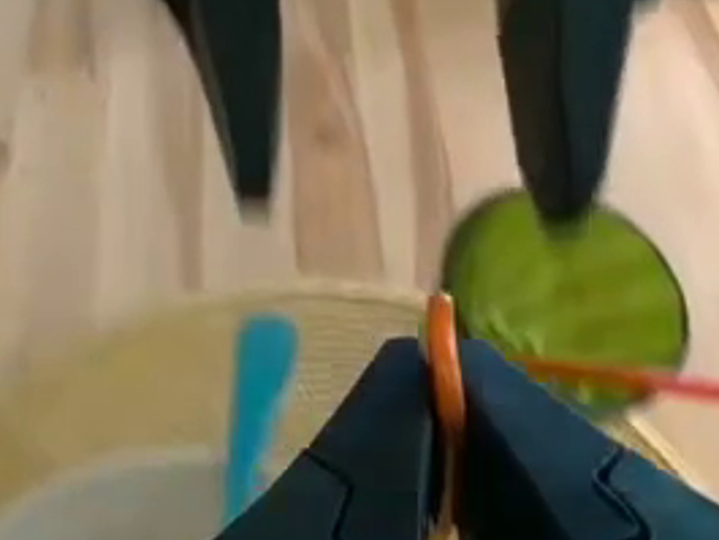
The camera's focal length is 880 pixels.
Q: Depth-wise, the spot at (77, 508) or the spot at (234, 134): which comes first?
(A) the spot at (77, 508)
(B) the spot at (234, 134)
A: B
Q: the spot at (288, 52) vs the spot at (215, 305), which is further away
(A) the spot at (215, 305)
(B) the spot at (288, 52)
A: B
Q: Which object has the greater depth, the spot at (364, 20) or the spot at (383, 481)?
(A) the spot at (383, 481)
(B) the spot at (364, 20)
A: B
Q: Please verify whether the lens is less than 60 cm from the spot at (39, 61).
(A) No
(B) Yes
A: B
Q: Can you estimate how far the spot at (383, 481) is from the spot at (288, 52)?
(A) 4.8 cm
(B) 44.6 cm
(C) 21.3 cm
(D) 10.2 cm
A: B
